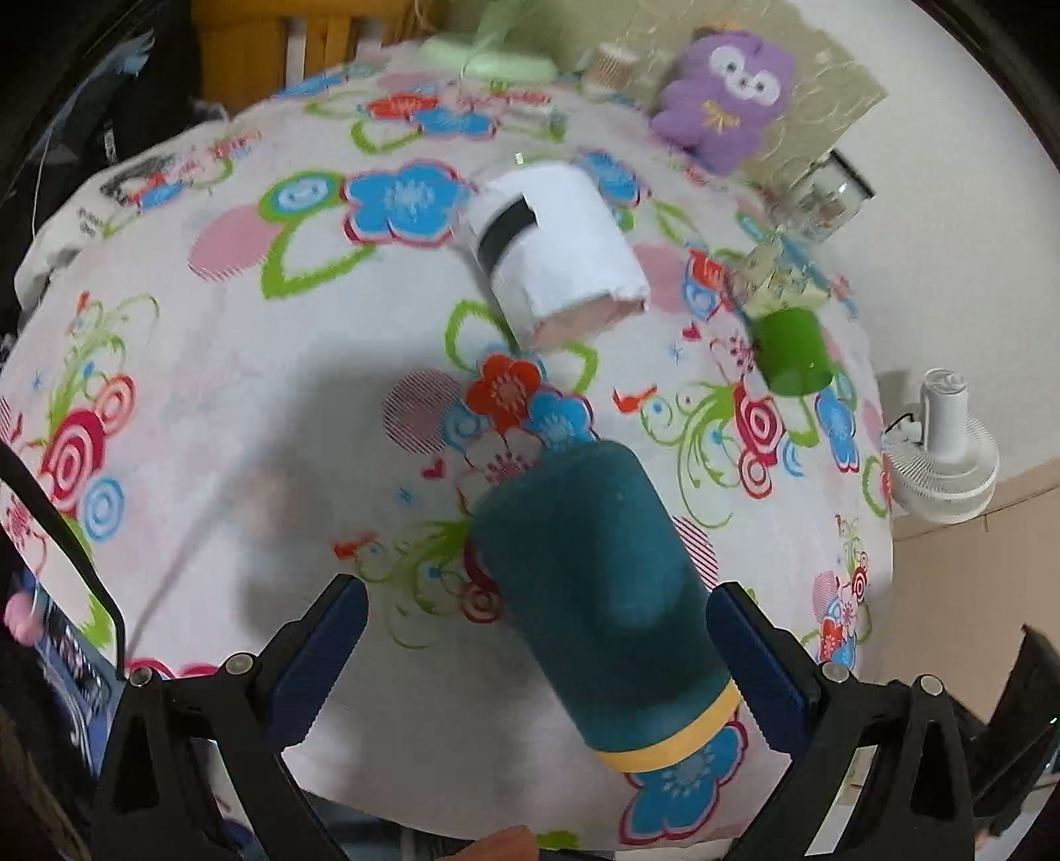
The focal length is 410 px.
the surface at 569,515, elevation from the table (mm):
49
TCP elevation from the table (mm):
29
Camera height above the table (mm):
157
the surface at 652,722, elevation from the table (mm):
54
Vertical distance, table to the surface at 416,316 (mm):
0
